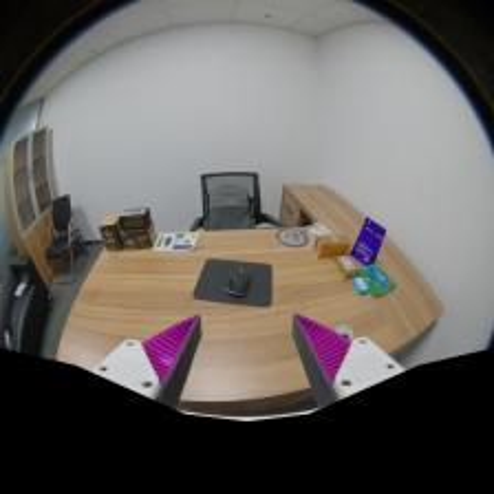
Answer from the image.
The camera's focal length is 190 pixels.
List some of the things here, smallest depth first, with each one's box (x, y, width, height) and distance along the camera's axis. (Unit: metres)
1. black computer mouse: [223, 269, 26, 29], 0.615 m
2. green packet: [359, 265, 36, 33], 0.625 m
3. small blue packet: [353, 276, 15, 20], 0.634 m
4. black mouse pad: [194, 258, 77, 49], 0.674 m
5. brown cardboard box: [99, 216, 22, 35], 0.678 m
6. dark brown box: [119, 207, 33, 22], 0.702 m
7. small blue packet: [351, 218, 35, 49], 0.733 m
8. brown cardboard box: [119, 221, 35, 28], 0.737 m
9. brown cardboard box: [313, 236, 38, 22], 0.751 m
10. black chair: [190, 172, 92, 60], 1.264 m

